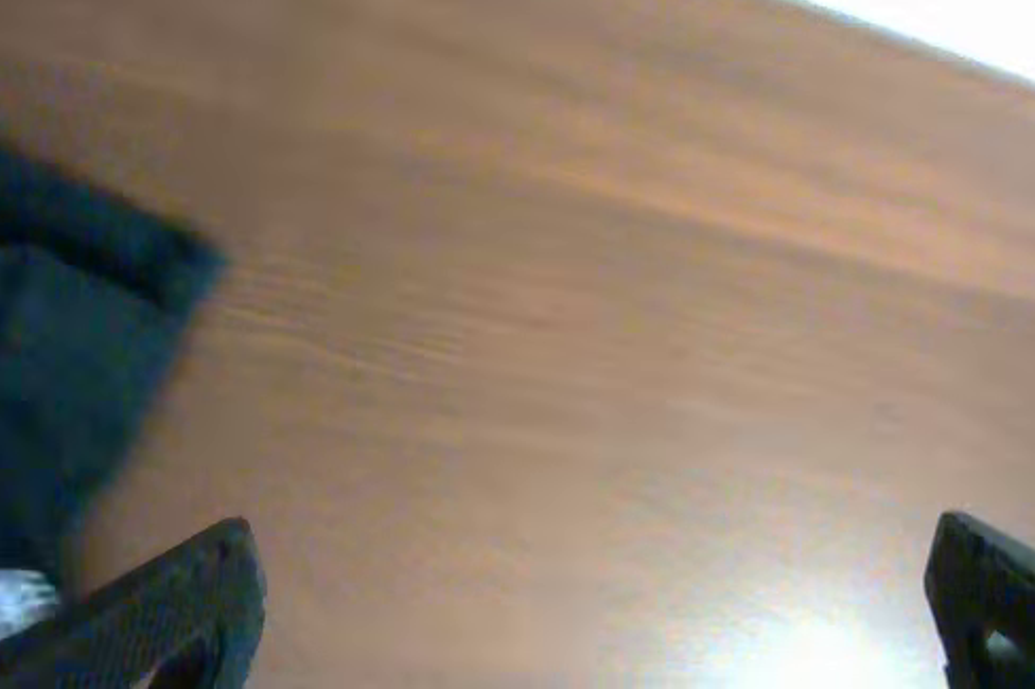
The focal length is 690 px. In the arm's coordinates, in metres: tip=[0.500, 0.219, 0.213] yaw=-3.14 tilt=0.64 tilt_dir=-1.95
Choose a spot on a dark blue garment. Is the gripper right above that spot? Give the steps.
Dark blue garment: pixel (37, 359)
Spot straight below the gripper: (461, 446)
Gap right in the image ≈ -0.161 m
Gap up in the image ≈ 0.035 m
Image right, in the arm's axes = (cos(yaw), sin(yaw)) = (cos(-3.14), sin(-3.14)) = (-1.000, -0.002)
Image up, in the arm's axes = (-sin(yaw), cos(yaw)) = (0.002, -1.000)
Move = gap right × image right + gap up × image up = -0.161 × (-1.000, -0.002) + 0.035 × (0.002, -1.000) = (0.161, -0.035) m
Goal = tip + move = (0.500, 0.219) + (0.161, -0.035) = (0.661, 0.184) m
Distance to move = √(0.161² + (-0.035)²) = 0.165 m
Lined up (within 0.02 m)? 0.165 ≥ 0.02, so no
